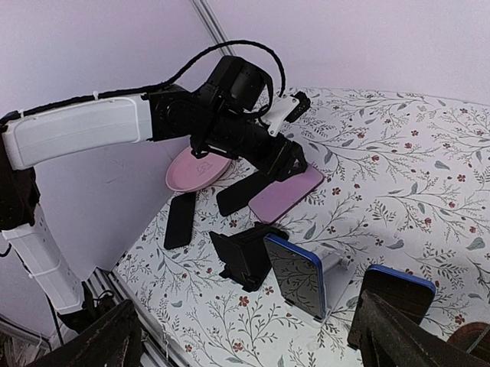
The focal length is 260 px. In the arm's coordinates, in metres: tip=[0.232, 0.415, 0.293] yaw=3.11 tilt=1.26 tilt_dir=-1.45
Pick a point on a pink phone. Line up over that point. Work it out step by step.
Pink phone: at (279, 196)
Going straight down, the gripper lands at: (341, 357)
Offset right in the picture ≈ -0.058 m
Offset up in the picture ≈ 0.303 m
Picture right, in the arm's axes = (cos(yaw), sin(yaw)) = (cos(3.11), sin(3.11)) = (-1.000, 0.032)
Picture up, in the arm's axes = (-sin(yaw), cos(yaw)) = (-0.032, -1.000)
Move = offset right × picture right + offset up × picture up = -0.058 × (-1.000, 0.032) + 0.303 × (-0.032, -1.000) = (0.048, -0.305) m
Goal = tip + move = (0.232, 0.415) + (0.048, -0.305) = (0.280, 0.110) m
Distance to move = √(0.048² + (-0.305)²) = 0.309 m
Lined up already (within 0.02 m)? 0.309 ≥ 0.02, so no
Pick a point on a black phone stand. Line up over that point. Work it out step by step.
Black phone stand: at (242, 251)
Going straight down, the gripper lands at: (341, 357)
Offset right in the picture ≈ -0.097 m
Offset up in the picture ≈ 0.151 m
Picture right, in the arm's axes = (cos(yaw), sin(yaw)) = (cos(3.11), sin(3.11)) = (-1.000, 0.032)
Picture up, in the arm's axes = (-sin(yaw), cos(yaw)) = (-0.032, -1.000)
Move = offset right × picture right + offset up × picture up = -0.097 × (-1.000, 0.032) + 0.151 × (-0.032, -1.000) = (0.092, -0.154) m
Goal = tip + move = (0.232, 0.415) + (0.092, -0.154) = (0.324, 0.261) m
Distance to move = √(0.092² + (-0.154)²) = 0.179 m
Lined up already (within 0.02 m)? 0.179 ≥ 0.02, so no
